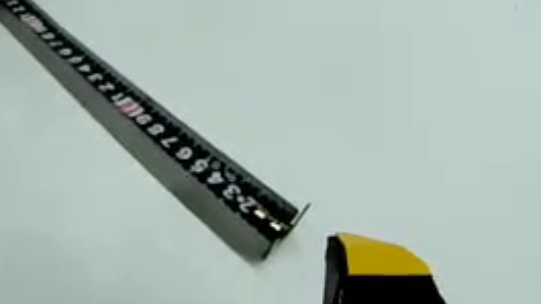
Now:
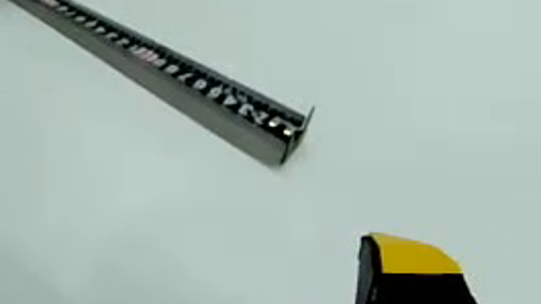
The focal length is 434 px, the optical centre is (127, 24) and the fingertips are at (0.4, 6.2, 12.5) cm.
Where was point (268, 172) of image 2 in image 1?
[246, 266]
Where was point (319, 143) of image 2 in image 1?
[309, 236]
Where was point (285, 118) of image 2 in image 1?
[275, 209]
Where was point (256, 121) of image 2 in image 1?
[240, 208]
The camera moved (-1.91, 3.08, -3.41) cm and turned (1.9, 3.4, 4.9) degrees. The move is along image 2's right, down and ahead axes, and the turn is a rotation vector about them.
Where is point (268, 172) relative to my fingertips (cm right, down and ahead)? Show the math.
Match in image 1: (246, 266)
Lens distortion: too large to triangulate
Estimated depth: about 19.0 cm
Right of the camera: about 6.7 cm
Down from the camera: about 7.1 cm
From the fingertips = (right, down, depth) - fingertips = (6.7, 7.1, 19.0) - (0.4, 6.2, 12.5) = (6.3, 0.9, 6.5) cm
Between the fingers? no
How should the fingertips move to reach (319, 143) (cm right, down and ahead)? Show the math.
Match in image 1: (309, 236)
Lens distortion: too large to triangulate
Estimated depth: about 20.1 cm
Right of the camera: about 9.8 cm
Down from the camera: about 6.1 cm
From the fingertips = (right, down, depth) - fingertips = (9.8, 6.1, 20.1) - (0.4, 6.2, 12.5) = (9.4, -0.1, 7.6) cm
Between the fingers? no
